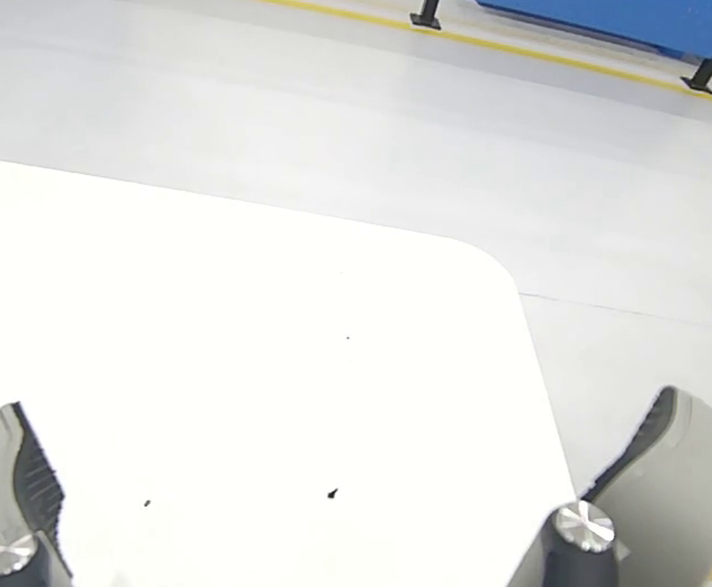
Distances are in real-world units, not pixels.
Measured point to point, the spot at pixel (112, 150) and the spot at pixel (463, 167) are 1.1 metres apart.
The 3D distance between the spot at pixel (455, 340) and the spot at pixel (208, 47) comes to 2.0 metres.
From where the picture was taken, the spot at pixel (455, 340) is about 0.4 metres away.
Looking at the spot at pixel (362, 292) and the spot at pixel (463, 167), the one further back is the spot at pixel (463, 167).
